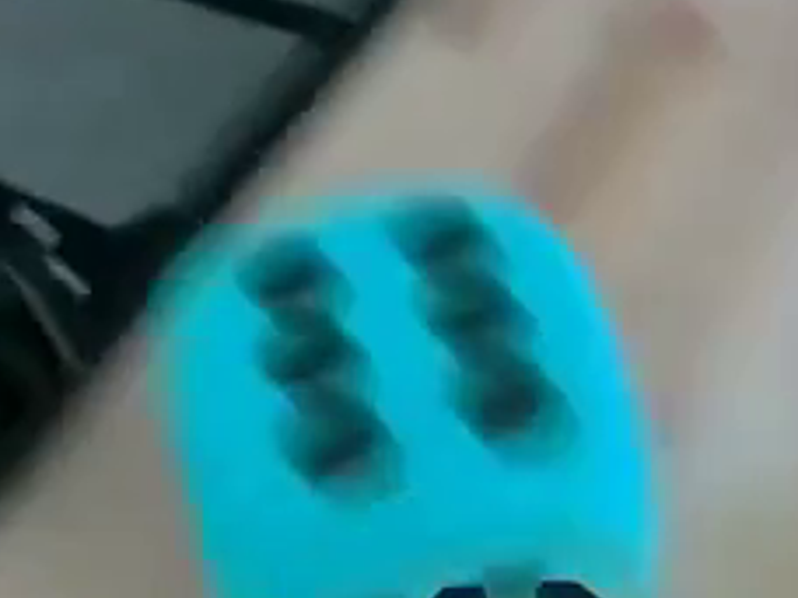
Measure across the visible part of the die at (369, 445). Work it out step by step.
Actual size: about 7.5 cm
Edges: (191, 500), (620, 368)
Size in pixels = sqrt((620 - 191)^2 + (500 - 368)^2) = 449 px
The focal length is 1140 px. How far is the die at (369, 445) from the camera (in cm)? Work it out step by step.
Distance = focal length * actual size / size in pixels = 1140 * 7.5 / 449 = 19.0 cm
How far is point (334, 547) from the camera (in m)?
0.180
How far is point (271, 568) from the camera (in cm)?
18.2
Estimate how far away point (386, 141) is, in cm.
34.0
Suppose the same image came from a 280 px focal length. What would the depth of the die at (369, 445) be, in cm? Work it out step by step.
Distance = focal length * actual size / size in pixels = 280 * 7.5 / 449 = 4.7 cm
